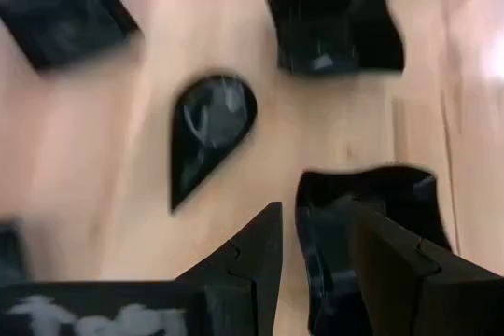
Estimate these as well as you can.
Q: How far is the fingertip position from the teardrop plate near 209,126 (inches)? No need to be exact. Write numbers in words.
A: four inches
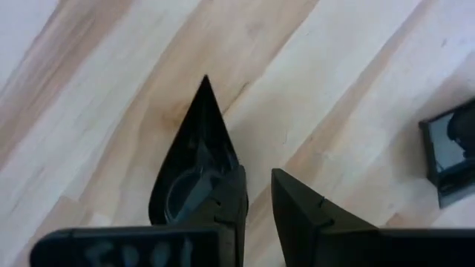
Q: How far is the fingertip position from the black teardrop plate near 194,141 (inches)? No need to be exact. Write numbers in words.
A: two inches
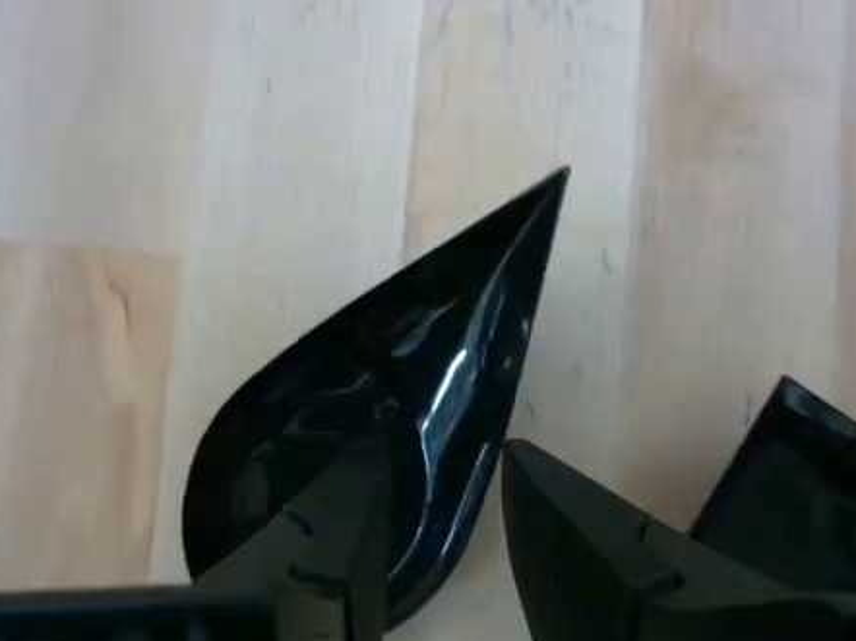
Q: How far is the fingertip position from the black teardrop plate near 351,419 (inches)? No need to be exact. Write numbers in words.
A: one inch
